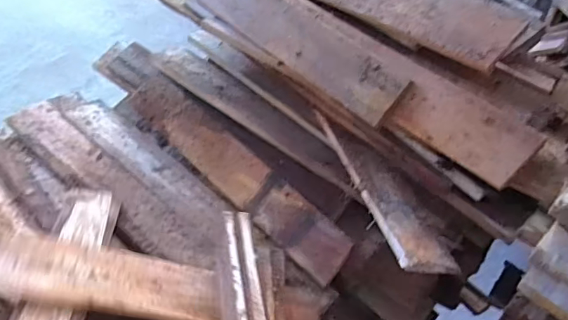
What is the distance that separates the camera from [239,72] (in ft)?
2.69

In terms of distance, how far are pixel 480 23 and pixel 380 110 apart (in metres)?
0.14

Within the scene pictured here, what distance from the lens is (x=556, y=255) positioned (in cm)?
46.6

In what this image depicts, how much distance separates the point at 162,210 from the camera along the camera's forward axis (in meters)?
0.70

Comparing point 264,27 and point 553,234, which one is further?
point 264,27

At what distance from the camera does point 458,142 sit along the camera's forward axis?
54.9 centimetres

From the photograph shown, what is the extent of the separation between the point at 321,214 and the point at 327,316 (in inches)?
5.67

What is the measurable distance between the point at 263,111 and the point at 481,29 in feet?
1.15

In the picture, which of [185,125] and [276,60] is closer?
[276,60]

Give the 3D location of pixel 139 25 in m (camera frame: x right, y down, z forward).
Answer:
(-0.722, -0.669, 2.428)

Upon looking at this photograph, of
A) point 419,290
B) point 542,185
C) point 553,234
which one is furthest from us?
point 419,290

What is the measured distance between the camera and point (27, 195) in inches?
27.01

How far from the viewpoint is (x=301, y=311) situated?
0.62 m

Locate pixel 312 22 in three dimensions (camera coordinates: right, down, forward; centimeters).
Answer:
(3.7, -17.8, 63.3)

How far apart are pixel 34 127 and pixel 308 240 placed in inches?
18.13

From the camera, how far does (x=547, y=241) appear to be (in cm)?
47.4

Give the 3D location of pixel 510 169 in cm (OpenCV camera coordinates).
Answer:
(23.6, 0.9, 52.3)

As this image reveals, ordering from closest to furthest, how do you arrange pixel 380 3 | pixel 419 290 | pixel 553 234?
pixel 553 234, pixel 380 3, pixel 419 290

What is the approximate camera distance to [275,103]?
77.8 centimetres

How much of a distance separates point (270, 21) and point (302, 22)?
0.158 feet

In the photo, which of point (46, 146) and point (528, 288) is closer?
point (528, 288)

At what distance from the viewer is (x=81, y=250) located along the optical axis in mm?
588

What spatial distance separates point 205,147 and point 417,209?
333 millimetres
